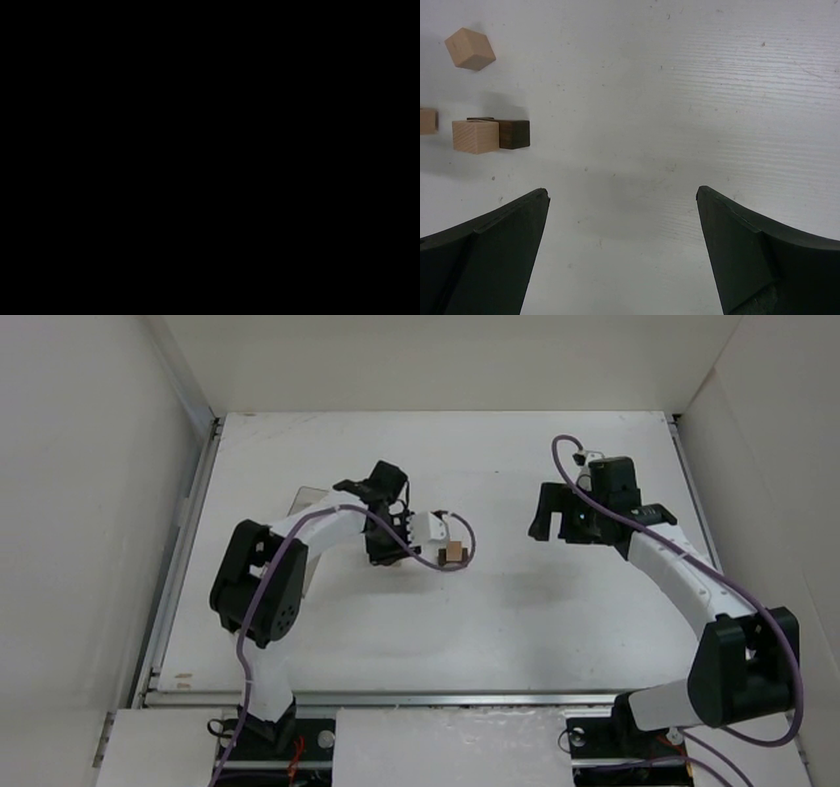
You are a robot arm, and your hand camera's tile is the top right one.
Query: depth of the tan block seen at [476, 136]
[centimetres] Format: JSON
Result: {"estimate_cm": 24.1}
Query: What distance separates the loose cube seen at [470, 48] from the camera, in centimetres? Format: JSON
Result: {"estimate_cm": 26.1}
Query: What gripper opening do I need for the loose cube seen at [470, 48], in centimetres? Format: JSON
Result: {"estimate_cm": 4.2}
